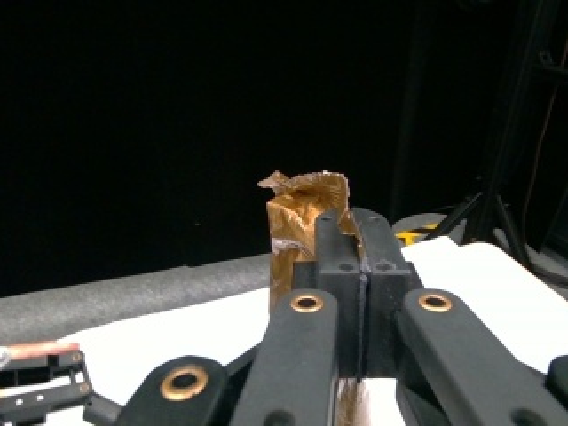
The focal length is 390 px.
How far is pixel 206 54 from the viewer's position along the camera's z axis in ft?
3.17

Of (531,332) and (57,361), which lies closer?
(57,361)

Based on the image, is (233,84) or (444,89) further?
(444,89)

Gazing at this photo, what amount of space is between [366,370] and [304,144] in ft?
3.58

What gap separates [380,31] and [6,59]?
0.89m

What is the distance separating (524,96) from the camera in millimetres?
1024

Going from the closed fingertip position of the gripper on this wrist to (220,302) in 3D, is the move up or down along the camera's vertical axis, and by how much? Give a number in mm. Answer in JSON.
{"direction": "down", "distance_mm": 91}

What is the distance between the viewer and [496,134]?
1.20 m

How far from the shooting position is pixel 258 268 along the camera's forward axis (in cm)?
133.2

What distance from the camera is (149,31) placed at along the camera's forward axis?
91.5 cm

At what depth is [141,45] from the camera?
92.7cm

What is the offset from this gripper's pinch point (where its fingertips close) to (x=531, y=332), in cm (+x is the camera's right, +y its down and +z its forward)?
(23.8, 11.8, 26.7)

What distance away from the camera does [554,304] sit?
410mm

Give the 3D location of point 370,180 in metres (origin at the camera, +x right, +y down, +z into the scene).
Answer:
(0.286, -0.108, 1.259)

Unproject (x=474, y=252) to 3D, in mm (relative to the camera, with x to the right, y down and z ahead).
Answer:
(252, 53, 489)

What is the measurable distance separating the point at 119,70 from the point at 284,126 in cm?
43.3

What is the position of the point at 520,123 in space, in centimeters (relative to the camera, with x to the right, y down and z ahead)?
(73.0, -27.7, 112.8)

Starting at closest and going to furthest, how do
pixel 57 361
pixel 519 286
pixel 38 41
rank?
pixel 57 361
pixel 519 286
pixel 38 41

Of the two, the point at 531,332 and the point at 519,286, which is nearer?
the point at 531,332

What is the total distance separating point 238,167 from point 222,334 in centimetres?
79.2

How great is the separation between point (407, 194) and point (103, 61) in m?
0.99

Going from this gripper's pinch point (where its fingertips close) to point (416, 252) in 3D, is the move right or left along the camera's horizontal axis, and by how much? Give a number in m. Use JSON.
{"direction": "right", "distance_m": 0.154}

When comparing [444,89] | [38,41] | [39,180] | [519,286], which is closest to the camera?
[519,286]

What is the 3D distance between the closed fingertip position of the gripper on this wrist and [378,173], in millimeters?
1187

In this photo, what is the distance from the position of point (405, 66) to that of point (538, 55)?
0.35 metres

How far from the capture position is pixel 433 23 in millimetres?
1046

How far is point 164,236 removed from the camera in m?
1.21
